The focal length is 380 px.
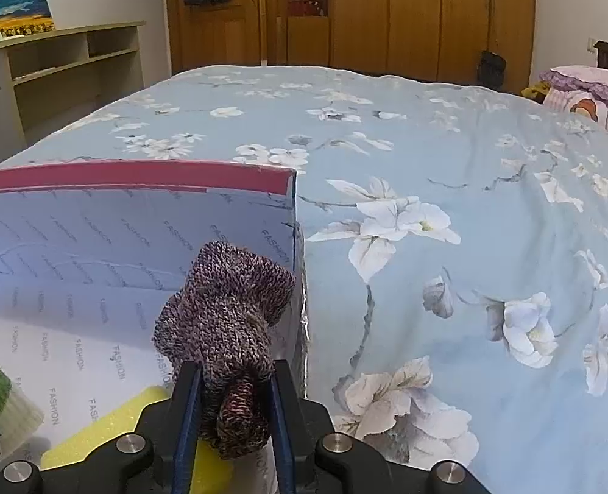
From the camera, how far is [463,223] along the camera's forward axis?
0.33 m

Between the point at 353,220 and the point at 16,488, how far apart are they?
272 mm

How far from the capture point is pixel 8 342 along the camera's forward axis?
17.5 centimetres

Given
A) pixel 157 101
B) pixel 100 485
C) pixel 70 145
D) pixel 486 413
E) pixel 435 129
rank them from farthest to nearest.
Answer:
pixel 157 101
pixel 435 129
pixel 70 145
pixel 486 413
pixel 100 485

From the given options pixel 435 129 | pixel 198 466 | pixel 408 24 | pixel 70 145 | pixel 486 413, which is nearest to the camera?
pixel 198 466

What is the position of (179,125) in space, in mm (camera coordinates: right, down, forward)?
(-183, -189, 530)

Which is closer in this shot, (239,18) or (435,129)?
(435,129)

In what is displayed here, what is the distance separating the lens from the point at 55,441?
132 millimetres

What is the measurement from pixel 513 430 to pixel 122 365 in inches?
8.27

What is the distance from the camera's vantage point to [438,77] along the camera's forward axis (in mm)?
2525

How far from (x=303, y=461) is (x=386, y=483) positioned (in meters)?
0.02

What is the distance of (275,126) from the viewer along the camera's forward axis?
0.53 m

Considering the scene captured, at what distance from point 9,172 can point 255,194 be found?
15.2cm

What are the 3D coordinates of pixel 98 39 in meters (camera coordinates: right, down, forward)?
(-1.062, -1.180, 1.615)

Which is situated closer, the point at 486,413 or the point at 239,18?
the point at 486,413

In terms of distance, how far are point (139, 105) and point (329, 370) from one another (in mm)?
703

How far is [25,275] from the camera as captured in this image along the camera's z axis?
0.739 feet

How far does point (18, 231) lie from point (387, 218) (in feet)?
0.91

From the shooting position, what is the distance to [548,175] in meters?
0.49

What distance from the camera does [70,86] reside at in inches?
65.57

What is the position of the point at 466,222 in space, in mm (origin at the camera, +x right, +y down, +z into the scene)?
(156, -25, 334)

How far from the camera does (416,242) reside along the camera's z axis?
0.27 m

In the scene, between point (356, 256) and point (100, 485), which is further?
point (356, 256)
